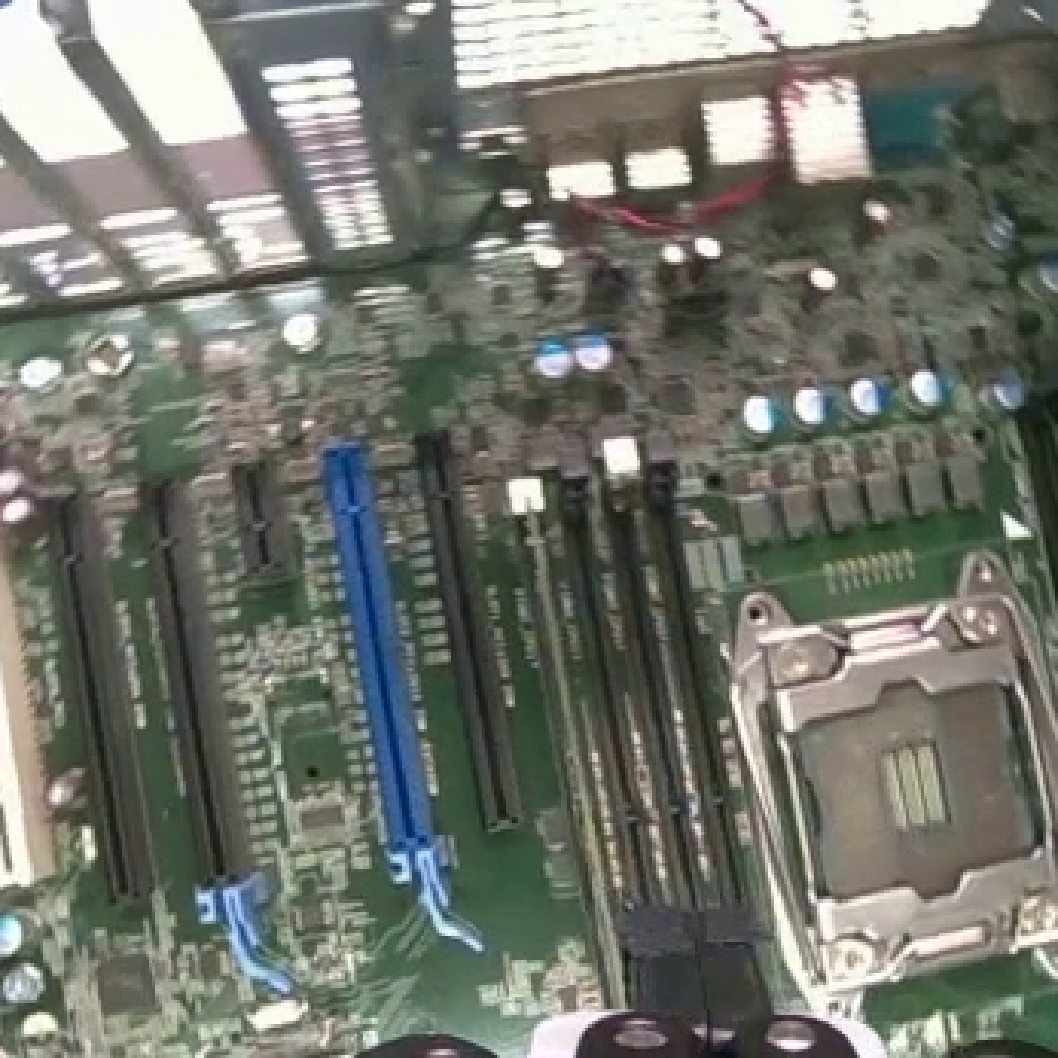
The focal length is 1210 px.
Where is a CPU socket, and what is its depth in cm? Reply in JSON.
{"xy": [928, 843], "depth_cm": 28.2}
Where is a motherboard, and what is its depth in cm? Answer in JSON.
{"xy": [330, 647], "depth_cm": 27.3}
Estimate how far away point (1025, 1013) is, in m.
0.284
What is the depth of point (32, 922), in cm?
25.9
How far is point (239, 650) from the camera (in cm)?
27.1
